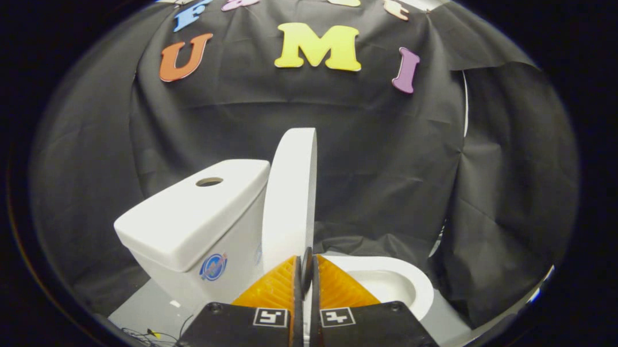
* **the spot at pixel (x=221, y=285) depth (from camera):** 16.8 centimetres
* **further back: the spot at pixel (x=346, y=251) or the spot at pixel (x=178, y=100):** the spot at pixel (x=346, y=251)
* **the spot at pixel (x=428, y=183) depth (from camera):** 88.0 centimetres
* **camera depth of the spot at pixel (x=175, y=178):** 83.0 centimetres
* **spatial distance the spot at pixel (x=178, y=100) to the spot at pixel (x=175, y=178):** 48.8 centimetres
* **lens-to-spot at pixel (x=428, y=166) distance:** 85.5 centimetres
* **depth reading for the spot at pixel (x=298, y=101):** 76.7 centimetres
